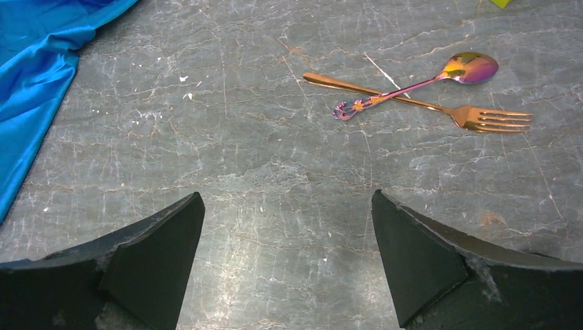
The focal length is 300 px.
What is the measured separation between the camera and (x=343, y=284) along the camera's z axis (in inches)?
10.85

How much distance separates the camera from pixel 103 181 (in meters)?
0.345

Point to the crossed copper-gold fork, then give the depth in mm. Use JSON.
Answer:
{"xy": [419, 103], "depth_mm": 293}

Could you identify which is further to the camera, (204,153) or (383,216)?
(204,153)

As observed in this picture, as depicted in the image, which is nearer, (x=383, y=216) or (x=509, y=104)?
(x=383, y=216)

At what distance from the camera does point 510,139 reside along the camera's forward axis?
27.3 centimetres

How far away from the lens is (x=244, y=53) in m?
0.343

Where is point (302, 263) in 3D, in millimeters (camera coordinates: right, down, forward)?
(12, 94, 286)

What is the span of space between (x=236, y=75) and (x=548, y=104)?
1.023 ft

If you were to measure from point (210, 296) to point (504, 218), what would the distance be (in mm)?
285

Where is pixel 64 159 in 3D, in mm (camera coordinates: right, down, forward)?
(-277, -8, 362)

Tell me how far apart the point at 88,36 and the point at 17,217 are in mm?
237

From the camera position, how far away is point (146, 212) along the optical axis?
1.075 ft

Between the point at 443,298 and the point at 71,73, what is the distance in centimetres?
46.9

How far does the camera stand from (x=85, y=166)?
13.93 inches

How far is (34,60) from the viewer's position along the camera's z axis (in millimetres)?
363

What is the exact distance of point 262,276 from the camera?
291 millimetres
